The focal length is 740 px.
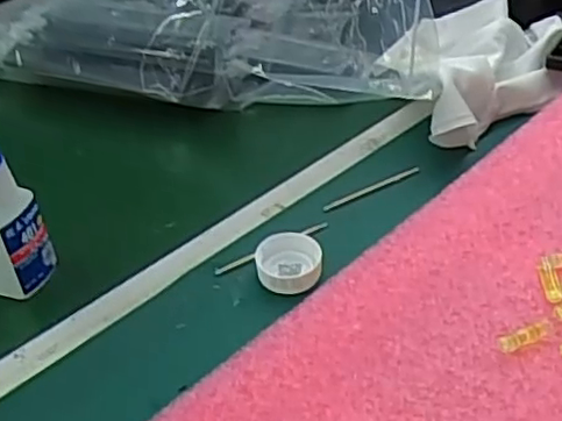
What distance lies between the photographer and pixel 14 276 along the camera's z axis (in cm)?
36.7

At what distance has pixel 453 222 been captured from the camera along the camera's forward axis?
1.129ft

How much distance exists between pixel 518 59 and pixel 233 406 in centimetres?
30.7

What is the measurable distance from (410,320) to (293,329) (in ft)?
0.153

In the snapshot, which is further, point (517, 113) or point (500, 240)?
point (517, 113)

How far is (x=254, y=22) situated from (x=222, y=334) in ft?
0.946

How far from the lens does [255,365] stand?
285mm

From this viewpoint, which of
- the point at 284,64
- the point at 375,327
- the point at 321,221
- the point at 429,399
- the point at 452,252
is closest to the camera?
the point at 429,399

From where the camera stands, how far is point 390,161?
1.358 ft

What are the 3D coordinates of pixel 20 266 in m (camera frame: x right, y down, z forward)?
(-0.129, 0.028, 0.366)

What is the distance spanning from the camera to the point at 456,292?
0.310 meters

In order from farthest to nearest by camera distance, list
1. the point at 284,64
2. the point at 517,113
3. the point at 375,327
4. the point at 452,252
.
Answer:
the point at 284,64 > the point at 517,113 > the point at 452,252 > the point at 375,327

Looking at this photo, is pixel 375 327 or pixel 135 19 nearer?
pixel 375 327

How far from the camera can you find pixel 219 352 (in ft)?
1.092

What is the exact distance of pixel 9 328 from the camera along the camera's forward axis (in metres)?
0.376

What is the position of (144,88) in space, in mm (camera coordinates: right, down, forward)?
(-92, -82, 499)

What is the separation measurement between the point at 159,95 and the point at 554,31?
0.834 feet

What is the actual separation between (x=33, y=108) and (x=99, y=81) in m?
0.083

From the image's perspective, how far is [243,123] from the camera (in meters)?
0.509

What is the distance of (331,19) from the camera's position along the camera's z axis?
539 millimetres

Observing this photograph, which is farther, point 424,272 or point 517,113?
point 517,113

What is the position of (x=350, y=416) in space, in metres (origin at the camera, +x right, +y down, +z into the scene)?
(0.025, 0.073, 0.265)

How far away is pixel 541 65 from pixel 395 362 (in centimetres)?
25.5
